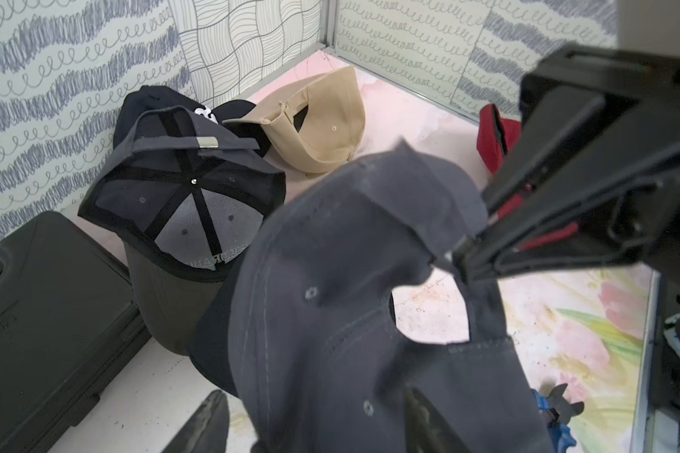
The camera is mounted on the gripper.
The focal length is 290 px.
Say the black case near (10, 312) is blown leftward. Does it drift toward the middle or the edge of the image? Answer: the edge
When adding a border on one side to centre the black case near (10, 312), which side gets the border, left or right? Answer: left
